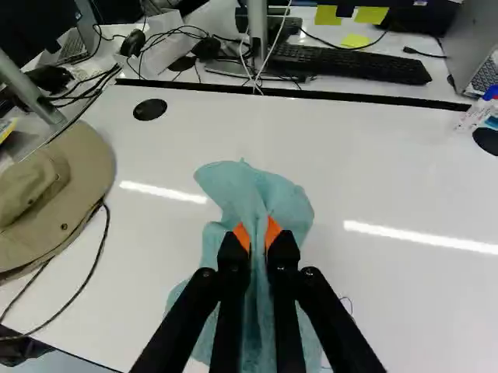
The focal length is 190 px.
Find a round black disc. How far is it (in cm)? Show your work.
Pixel: (149, 108)
Edges: (134, 109), (166, 109)
Span in pixels = 166 - 134 = 32 px
Real span ≈ 8.9 cm
Depth = focal length * real span / span in pixels = 190 * 8.9 / 32 = 52.8 cm
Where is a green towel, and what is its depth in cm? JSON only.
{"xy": [256, 187], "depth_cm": 16.4}
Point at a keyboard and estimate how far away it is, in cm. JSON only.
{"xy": [354, 64], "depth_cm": 49.4}
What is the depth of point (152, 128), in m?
0.458
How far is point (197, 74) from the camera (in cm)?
53.9
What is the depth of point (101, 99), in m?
0.529
